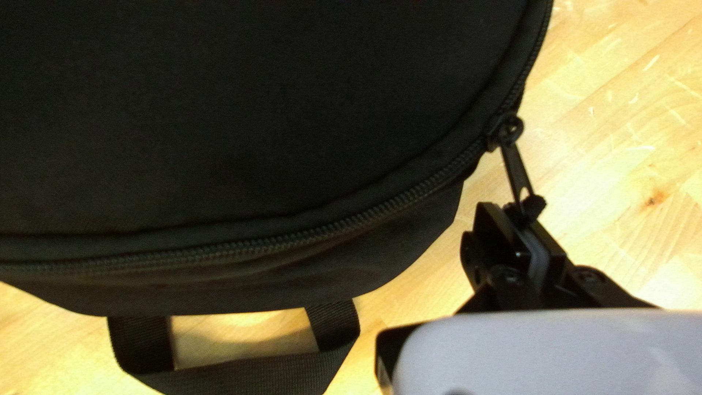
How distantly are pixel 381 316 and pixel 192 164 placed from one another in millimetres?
143

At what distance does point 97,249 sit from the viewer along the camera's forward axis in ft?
0.384

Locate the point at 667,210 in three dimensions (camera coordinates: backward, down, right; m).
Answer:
(-0.258, 0.004, 0.214)

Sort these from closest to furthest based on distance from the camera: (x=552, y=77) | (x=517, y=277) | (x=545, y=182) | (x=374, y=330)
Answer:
(x=517, y=277), (x=374, y=330), (x=545, y=182), (x=552, y=77)

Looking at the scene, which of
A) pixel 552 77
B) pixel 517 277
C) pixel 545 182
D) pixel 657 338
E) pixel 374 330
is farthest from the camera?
pixel 552 77

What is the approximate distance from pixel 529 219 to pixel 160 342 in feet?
0.601

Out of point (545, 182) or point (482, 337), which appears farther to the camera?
point (545, 182)

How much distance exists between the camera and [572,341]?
0.075 meters

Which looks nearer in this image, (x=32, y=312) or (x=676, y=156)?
(x=32, y=312)

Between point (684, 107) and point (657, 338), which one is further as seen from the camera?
point (684, 107)

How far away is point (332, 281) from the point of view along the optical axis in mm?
187

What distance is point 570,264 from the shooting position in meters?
0.121

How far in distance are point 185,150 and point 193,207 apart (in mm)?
18

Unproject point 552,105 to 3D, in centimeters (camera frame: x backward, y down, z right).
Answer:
(-27.1, -7.0, 14.3)

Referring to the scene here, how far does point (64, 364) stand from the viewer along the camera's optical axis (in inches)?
7.67

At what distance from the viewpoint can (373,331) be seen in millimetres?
217

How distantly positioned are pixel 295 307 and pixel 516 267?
0.377 feet

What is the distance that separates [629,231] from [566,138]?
0.238 ft

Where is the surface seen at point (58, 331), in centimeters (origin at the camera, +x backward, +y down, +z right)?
(-19.8, 6.5, -15.0)

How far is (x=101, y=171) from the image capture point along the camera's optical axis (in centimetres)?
11.6

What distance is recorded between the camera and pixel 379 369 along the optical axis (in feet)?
0.318

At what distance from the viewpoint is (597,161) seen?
0.861ft
